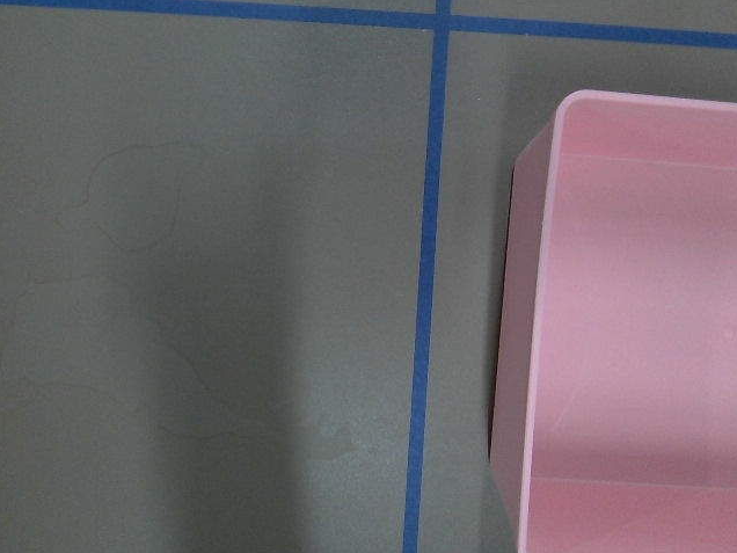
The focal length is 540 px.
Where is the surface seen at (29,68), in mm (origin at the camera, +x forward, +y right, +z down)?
(351, -223, -137)

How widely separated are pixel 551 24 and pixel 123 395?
379mm

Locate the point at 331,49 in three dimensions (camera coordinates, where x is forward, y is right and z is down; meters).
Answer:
(0.353, -0.024, -0.150)

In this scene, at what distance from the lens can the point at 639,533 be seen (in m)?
0.314

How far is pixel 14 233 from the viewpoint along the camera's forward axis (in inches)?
14.02

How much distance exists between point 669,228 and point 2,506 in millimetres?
490

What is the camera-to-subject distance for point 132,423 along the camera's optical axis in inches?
14.32

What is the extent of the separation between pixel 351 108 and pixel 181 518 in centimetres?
30.1

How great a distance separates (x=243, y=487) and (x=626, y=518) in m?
0.247

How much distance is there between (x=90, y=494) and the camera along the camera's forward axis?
36.6 cm

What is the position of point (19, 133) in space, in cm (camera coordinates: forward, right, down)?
(35.3, -23.1, -9.4)

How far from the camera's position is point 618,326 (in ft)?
1.188

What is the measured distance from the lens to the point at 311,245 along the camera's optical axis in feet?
1.179

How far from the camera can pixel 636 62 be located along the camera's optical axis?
356 millimetres

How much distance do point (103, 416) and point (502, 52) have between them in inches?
14.26

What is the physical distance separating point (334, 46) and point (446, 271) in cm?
16.7

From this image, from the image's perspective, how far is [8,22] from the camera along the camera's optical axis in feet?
1.146

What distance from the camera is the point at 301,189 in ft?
1.173
